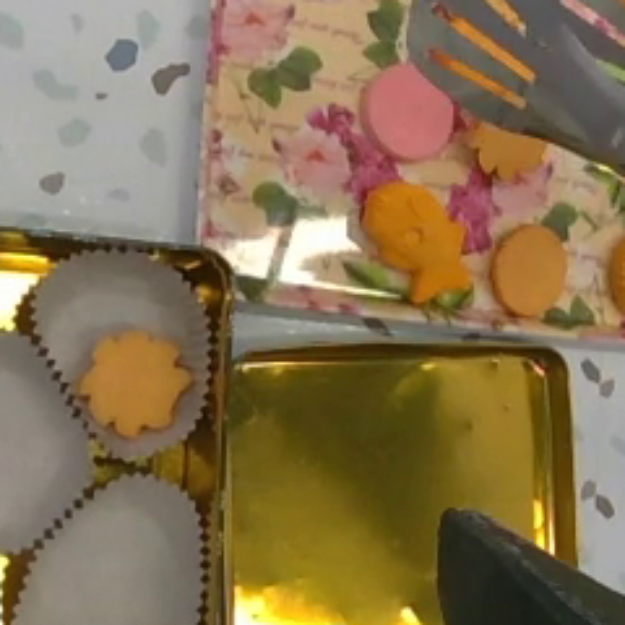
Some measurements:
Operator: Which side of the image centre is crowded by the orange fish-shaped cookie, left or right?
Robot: right
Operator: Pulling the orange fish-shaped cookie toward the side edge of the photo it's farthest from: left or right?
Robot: left
